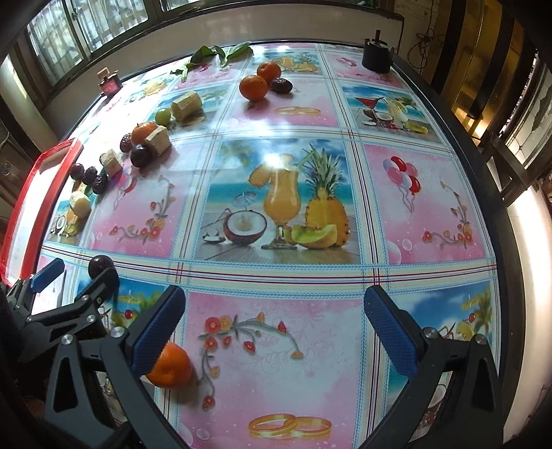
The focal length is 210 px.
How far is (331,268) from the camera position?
0.142 m

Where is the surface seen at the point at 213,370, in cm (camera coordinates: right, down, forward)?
(-4.1, 9.8, 11.7)

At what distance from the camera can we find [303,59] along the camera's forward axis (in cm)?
30.6

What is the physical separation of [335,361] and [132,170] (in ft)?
0.899

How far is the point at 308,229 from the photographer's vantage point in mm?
157

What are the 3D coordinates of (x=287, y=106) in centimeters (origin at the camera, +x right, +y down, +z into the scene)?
(1.7, -14.8, 22.9)

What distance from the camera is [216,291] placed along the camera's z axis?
0.142m

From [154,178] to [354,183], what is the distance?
0.649 feet

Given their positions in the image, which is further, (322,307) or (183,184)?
(183,184)

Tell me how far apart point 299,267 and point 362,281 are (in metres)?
0.046

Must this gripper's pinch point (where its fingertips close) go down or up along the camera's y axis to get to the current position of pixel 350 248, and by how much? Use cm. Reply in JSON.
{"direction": "up", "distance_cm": 2.1}

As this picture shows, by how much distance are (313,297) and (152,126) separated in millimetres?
246

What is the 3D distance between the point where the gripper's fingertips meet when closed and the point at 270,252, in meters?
0.029

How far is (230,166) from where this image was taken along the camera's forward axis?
190mm

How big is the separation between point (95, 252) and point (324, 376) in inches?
9.28

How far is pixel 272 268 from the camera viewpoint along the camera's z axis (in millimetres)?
146

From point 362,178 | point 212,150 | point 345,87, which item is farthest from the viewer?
point 345,87

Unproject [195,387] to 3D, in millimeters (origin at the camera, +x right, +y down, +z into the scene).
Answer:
(-55, 112, 110)

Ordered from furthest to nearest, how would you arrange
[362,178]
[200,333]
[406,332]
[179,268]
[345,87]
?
[345,87], [362,178], [179,268], [200,333], [406,332]

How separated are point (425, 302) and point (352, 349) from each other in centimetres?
6.7

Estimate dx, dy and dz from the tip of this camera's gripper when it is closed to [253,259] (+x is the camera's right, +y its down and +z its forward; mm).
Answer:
(-16, -13, 21)

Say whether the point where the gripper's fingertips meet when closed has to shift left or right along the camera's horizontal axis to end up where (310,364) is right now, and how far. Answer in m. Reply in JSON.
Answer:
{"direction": "right", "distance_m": 0.023}

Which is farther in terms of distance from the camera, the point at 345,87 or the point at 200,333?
the point at 345,87

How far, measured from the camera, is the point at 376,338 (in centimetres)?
11.8

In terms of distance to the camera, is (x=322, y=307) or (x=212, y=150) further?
(x=212, y=150)

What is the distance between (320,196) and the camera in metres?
0.170

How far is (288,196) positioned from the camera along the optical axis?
171 mm
